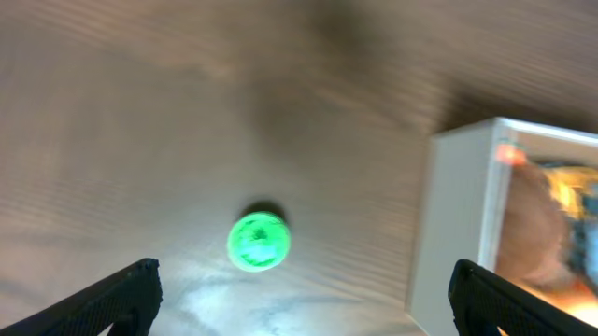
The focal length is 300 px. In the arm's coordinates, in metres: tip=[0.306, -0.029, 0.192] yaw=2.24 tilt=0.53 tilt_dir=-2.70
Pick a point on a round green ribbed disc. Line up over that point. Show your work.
Round green ribbed disc: pixel (260, 236)
Spot straight below the gripper: (273, 216)
Gap right in the picture ≈ -0.011 m
Gap up in the picture ≈ -0.018 m
Picture right, in the arm's axes = (cos(yaw), sin(yaw)) = (cos(2.24), sin(2.24)) = (-0.620, 0.784)
Picture up, in the arm's axes = (-sin(yaw), cos(yaw)) = (-0.784, -0.620)
Move = gap right × picture right + gap up × picture up = -0.011 × (-0.620, 0.784) + (-0.018) × (-0.784, -0.620) = (0.021, 0.003) m
Goal = tip + move = (0.306, -0.029) + (0.021, 0.003) = (0.327, -0.026) m
Length of the move = √(0.021² + 0.003²) = 0.021 m
Lined up already (within 0.02 m)? 0.021 ≥ 0.02, so no
